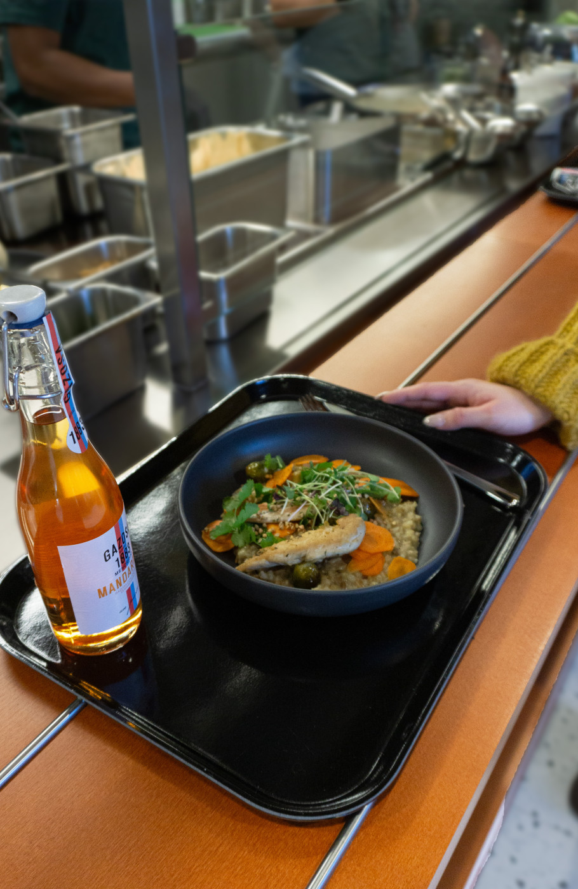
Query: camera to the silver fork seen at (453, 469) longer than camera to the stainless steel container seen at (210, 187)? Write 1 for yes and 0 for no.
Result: 0
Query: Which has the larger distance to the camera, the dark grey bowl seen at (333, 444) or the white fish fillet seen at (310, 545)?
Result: dark grey bowl
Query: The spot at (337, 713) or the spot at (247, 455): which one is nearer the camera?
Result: spot at (337, 713)
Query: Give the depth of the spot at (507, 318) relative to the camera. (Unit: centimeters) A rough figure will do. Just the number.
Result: 101
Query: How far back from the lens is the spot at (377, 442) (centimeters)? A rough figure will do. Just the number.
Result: 74
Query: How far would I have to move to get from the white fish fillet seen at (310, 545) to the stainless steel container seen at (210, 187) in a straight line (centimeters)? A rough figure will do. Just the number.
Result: 82
